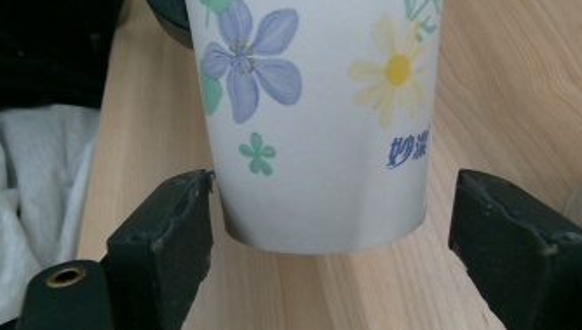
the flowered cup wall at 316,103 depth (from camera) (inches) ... 3.0
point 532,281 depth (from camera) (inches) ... 2.7
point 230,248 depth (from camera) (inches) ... 8.2
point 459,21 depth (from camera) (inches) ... 11.1
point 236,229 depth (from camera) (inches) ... 3.6
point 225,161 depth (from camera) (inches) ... 3.4
